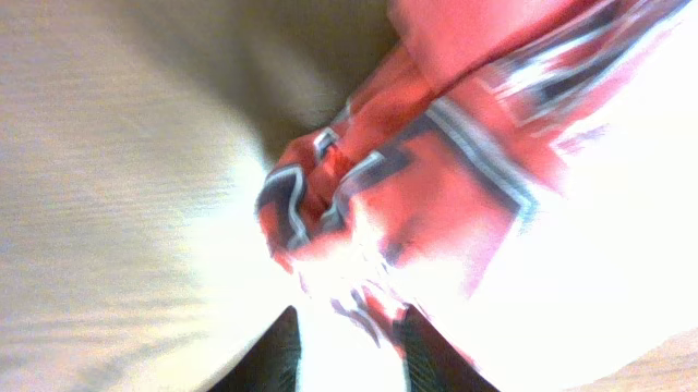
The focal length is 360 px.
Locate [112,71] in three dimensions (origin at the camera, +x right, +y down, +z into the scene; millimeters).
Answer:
(-85, -45, 124)

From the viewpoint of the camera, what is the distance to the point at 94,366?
0.173 m

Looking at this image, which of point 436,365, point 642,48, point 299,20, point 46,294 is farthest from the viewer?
point 46,294

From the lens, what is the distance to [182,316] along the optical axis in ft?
0.547

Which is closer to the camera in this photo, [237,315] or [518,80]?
[518,80]

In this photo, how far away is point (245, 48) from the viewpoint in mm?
126

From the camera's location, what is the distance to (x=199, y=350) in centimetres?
17.6

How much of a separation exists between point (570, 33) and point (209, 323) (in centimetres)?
18.1

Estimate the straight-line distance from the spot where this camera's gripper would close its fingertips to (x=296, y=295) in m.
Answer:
0.079

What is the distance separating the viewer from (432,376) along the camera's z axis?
6.8 centimetres

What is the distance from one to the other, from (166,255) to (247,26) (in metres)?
0.101

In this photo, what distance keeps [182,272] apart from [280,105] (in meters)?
0.088

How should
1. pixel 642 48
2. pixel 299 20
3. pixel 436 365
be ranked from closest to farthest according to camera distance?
pixel 436 365
pixel 642 48
pixel 299 20

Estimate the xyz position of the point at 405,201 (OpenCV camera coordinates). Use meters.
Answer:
(0.015, 0.001, 0.098)

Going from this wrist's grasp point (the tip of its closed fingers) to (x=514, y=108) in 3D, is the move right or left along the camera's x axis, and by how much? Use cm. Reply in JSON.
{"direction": "right", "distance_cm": 4.4}

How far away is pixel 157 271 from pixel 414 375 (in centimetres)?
12.5

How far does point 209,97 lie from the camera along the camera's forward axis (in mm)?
131

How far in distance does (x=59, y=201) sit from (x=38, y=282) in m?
0.042

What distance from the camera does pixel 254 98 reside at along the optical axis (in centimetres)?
13.3

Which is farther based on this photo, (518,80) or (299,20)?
(299,20)

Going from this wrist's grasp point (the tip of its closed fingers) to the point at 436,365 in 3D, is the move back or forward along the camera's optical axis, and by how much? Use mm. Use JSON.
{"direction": "back", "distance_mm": 31}

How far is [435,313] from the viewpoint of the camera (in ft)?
0.340

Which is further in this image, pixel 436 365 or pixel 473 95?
pixel 473 95

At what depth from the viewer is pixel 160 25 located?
0.121 metres

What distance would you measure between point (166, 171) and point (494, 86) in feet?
0.401

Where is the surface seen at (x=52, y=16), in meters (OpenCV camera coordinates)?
(-0.099, -0.060, 0.117)

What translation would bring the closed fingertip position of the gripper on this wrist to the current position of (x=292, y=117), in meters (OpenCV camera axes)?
(-0.022, -0.065, 0.042)
